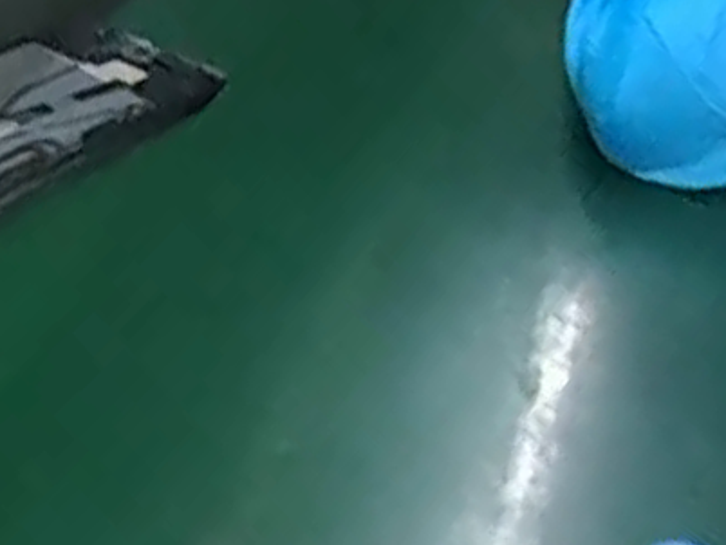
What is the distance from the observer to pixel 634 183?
25.70 inches

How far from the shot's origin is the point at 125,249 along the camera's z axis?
583mm

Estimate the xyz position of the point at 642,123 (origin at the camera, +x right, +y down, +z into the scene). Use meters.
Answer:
(0.142, -0.076, 0.623)

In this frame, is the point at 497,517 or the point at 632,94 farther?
the point at 632,94

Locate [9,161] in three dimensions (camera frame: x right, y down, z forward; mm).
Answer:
(-200, -63, 670)

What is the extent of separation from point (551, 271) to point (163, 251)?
19.2cm

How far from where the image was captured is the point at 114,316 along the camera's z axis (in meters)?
0.561

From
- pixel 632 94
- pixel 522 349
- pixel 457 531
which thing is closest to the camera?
pixel 457 531

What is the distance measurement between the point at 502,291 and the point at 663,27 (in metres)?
0.162

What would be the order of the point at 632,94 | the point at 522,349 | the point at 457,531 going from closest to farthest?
1. the point at 457,531
2. the point at 522,349
3. the point at 632,94

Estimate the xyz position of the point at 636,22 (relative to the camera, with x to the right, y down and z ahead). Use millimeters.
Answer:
(144, -132, 644)

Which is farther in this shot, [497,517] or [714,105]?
[714,105]

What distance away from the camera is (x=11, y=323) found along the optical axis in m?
0.564

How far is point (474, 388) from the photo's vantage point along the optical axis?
55.1 centimetres

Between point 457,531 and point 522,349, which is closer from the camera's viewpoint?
point 457,531

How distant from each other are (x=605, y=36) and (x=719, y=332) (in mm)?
182

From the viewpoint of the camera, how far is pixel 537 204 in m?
0.664

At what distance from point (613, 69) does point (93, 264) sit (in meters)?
0.289

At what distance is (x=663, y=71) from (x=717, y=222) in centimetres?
8.2

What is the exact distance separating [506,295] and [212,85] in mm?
243

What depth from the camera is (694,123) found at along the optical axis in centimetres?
61.9

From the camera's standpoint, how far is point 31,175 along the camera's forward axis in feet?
2.152

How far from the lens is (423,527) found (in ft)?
1.599
